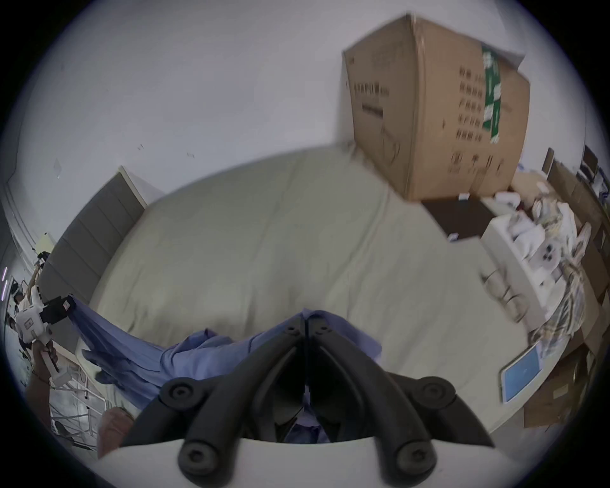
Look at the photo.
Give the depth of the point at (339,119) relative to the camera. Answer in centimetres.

The depth is 78.8 cm.

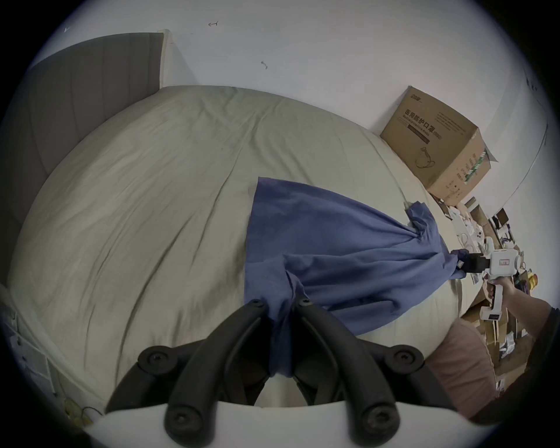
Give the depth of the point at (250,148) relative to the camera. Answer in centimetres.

The depth is 31.6 cm.

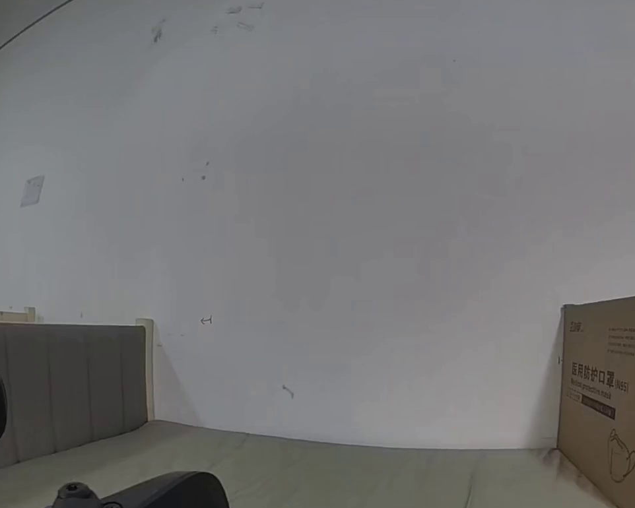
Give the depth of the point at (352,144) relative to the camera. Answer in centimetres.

The depth is 135.0 cm.

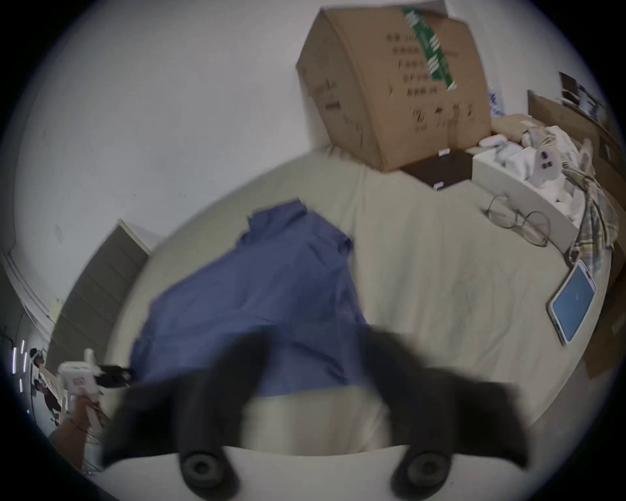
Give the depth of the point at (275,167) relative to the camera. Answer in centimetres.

The depth is 93.0 cm.

